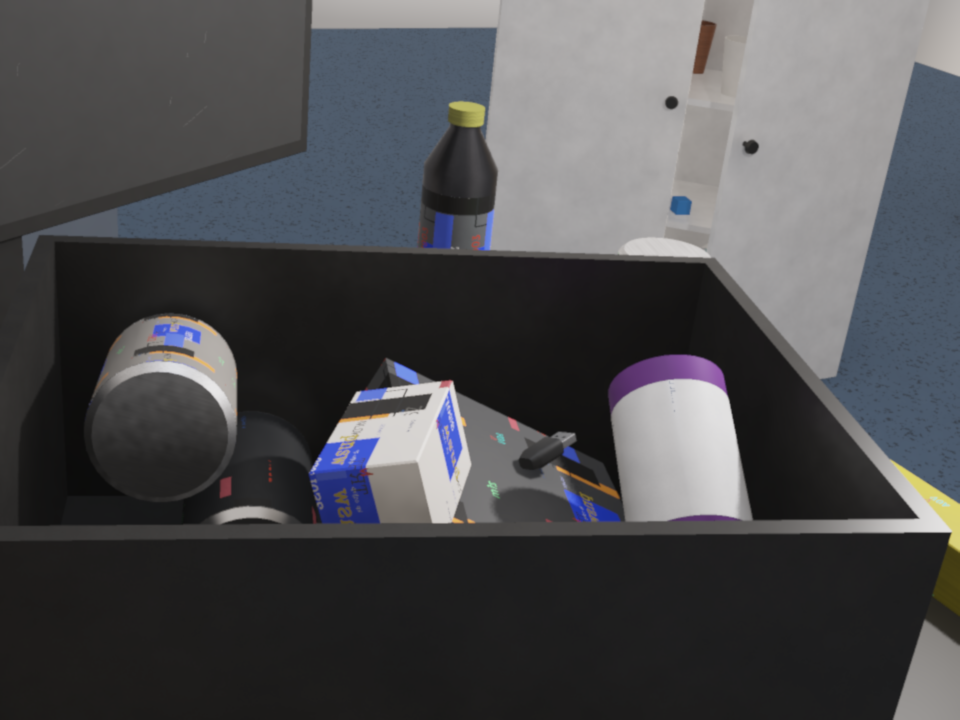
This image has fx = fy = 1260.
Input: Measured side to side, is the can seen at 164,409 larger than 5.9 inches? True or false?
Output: False.
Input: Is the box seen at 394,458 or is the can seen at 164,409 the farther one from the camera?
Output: The can.
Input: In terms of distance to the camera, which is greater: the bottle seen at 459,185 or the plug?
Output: The bottle.
